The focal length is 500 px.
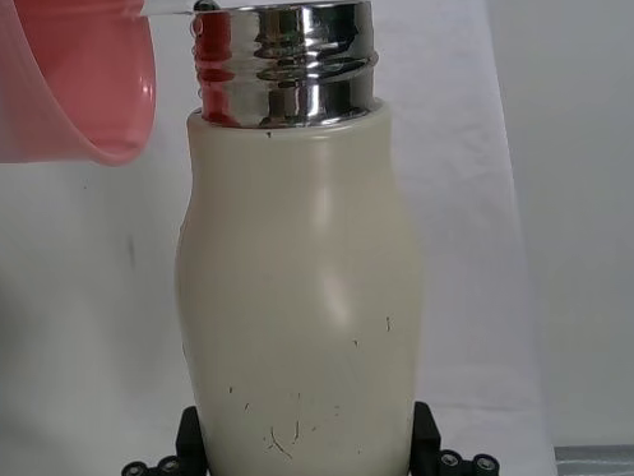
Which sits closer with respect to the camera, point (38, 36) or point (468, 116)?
point (38, 36)

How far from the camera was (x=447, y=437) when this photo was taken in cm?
47.5

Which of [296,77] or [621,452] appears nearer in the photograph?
[296,77]

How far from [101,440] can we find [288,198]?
20.2cm

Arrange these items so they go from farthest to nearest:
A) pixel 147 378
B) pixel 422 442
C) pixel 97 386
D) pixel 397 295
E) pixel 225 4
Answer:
pixel 225 4
pixel 147 378
pixel 97 386
pixel 422 442
pixel 397 295

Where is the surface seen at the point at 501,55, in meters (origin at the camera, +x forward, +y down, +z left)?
(0.716, -0.252, -0.254)

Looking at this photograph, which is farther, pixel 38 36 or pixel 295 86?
pixel 38 36

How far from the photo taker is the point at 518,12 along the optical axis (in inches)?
28.18

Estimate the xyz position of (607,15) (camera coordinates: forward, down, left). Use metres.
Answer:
(0.698, -0.294, -0.385)

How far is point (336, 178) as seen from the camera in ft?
0.379

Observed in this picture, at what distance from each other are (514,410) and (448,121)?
29.6 centimetres

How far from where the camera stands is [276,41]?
0.106 metres

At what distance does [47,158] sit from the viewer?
0.364ft

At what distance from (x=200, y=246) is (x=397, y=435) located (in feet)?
0.266

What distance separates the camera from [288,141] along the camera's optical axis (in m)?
0.110

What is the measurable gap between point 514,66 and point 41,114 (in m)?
0.735

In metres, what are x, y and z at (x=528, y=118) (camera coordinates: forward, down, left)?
(0.718, -0.166, -0.292)

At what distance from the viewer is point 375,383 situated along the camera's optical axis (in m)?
0.137

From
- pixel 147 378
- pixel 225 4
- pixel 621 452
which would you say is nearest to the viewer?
pixel 147 378

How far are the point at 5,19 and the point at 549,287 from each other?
0.732 metres

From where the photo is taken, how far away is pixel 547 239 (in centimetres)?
71.0

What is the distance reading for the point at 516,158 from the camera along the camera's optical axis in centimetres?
71.6

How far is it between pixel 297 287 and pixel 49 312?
5.94 inches
